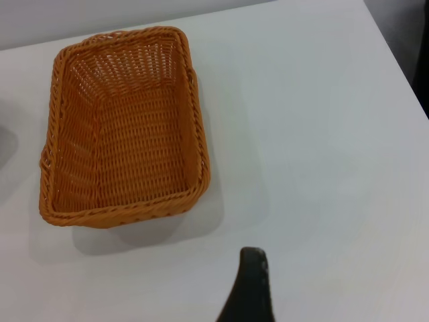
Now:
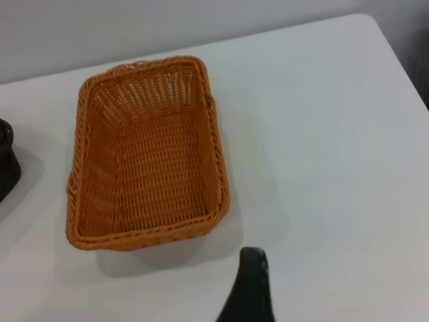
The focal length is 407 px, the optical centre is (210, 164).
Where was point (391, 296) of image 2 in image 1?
[370, 273]
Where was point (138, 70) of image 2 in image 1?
[116, 40]
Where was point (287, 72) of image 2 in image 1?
[271, 47]
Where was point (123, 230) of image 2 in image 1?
[99, 206]
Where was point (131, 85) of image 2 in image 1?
[108, 56]
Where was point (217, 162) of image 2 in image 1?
[198, 137]
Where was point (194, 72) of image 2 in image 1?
[174, 43]
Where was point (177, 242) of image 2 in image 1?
[156, 219]
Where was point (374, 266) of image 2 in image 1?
[354, 243]
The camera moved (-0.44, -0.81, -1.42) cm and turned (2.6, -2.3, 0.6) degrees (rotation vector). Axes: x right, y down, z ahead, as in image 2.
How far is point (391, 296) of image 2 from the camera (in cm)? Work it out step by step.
Same point in image 1: (370, 273)
Lens distortion: small
Without the rotation = (370, 273) rotated by (-2.6, 2.3, -0.6) degrees = (393, 293)
Parallax in y = 293 − 296 = -3 px, too small to triangulate
Depth by eye ≈ 46.8 cm
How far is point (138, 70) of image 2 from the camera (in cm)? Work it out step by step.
Same point in image 1: (116, 40)
Lens distortion: small
Without the rotation = (116, 40) rotated by (-2.6, 2.3, -0.6) degrees = (133, 62)
Parallax in y = 62 − 70 = -8 px, too small to triangulate
Depth by eye ≈ 64.2 cm
